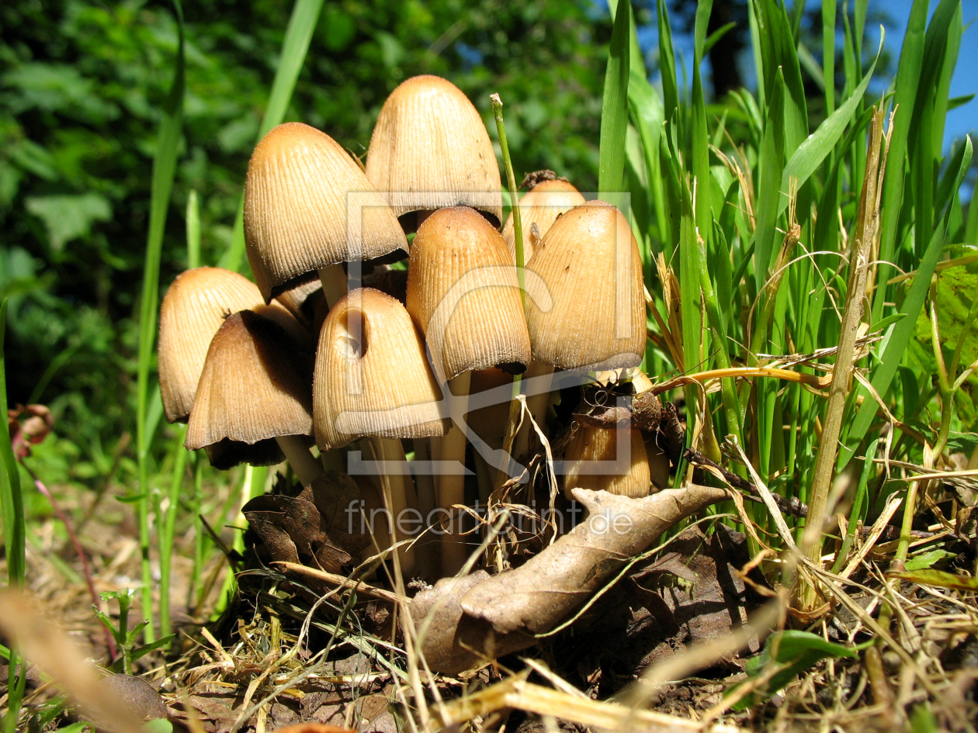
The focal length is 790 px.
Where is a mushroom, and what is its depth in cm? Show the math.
Pixel: (462, 326)
Endpoints: (454, 572), (466, 209)
Size in pixels = sqrt((466 - 454)^2 + (572 - 209)^2) = 363 px
Actual size: about 7.2 cm
Depth = focal length * actual size / size in pixels = 790 * 7.2 / 363 = 15.7 cm
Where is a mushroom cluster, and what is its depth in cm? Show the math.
Pixel: (405, 323)
Endpoints: (162, 323), (643, 323)
Size in pixels = 643 - 162 = 481 px
Actual size: about 10.2 cm
Depth = focal length * actual size / size in pixels = 790 * 10.2 / 481 = 16.8 cm
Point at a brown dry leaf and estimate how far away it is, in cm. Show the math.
Pixel: (546, 579)
Endpoints: (422, 649), (725, 491)
Size in pixels = sqrt((725 - 422)^2 + (649 - 491)^2) = 342 px
Actual size: about 6.5 cm
Depth = focal length * actual size / size in pixels = 790 * 6.5 / 342 = 15.0 cm
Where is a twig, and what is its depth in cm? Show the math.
Pixel: (846, 343)
Endpoints: (803, 605), (881, 112)
Size in pixels = sqrt((881 - 803)^2 + (605 - 112)^2) = 499 px
Actual size: about 9.6 cm
Depth = focal length * actual size / size in pixels = 790 * 9.6 / 499 = 15.2 cm
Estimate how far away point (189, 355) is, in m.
0.19
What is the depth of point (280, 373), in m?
0.17
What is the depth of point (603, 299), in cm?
15.3
